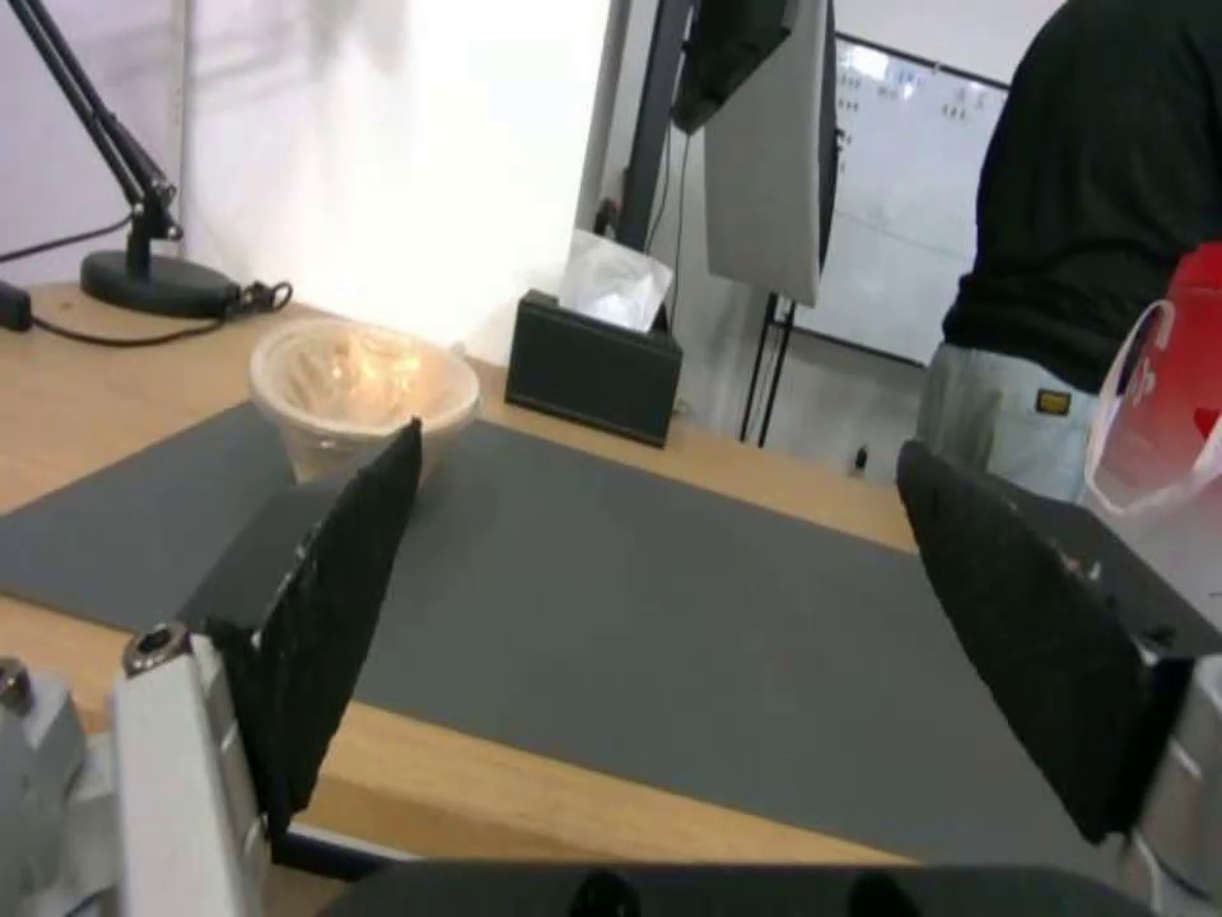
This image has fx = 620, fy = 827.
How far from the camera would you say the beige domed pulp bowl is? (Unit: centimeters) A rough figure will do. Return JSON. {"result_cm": 48}
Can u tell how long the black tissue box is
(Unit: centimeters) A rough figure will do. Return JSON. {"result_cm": 19}
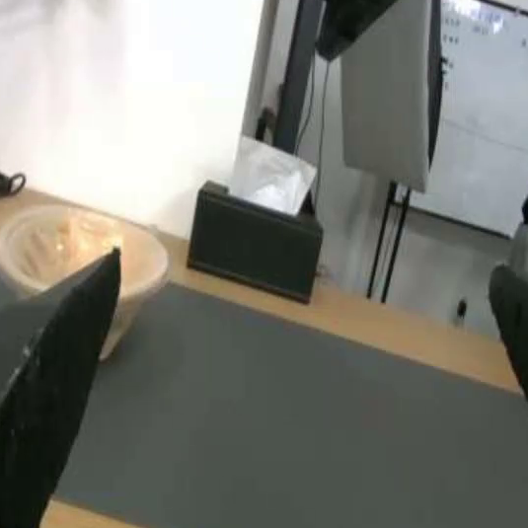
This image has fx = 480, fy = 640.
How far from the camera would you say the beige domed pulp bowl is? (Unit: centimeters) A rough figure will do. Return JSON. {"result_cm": 47}
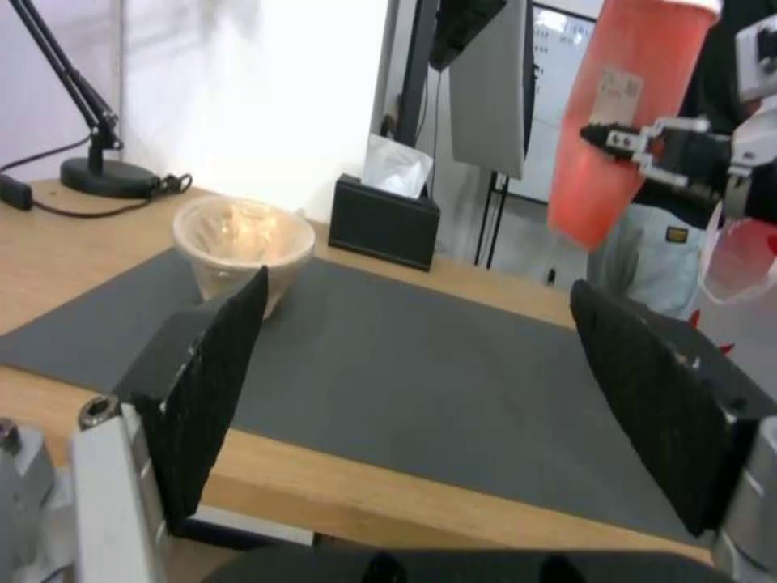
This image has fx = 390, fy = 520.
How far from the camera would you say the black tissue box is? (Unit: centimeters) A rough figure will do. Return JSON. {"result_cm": 71}
